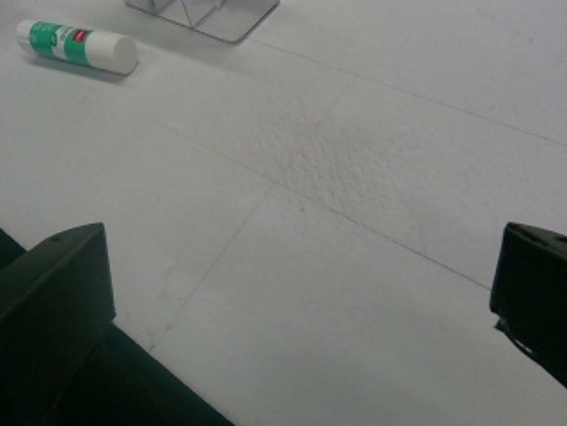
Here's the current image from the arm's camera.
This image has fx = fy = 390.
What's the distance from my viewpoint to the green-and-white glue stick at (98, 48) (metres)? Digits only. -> 0.264
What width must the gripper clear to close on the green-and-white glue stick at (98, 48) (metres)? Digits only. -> 0.025
